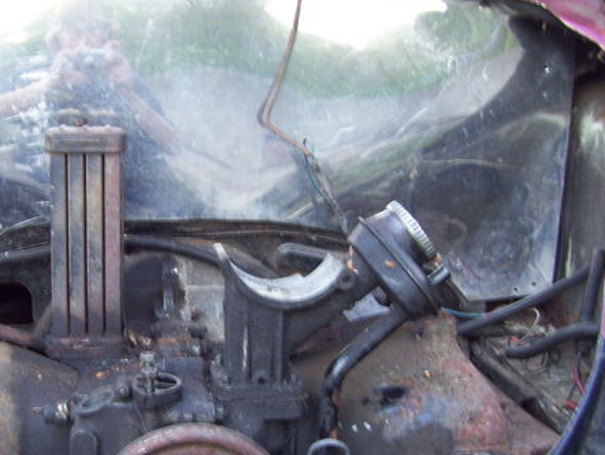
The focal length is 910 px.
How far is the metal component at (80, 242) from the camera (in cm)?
96.1
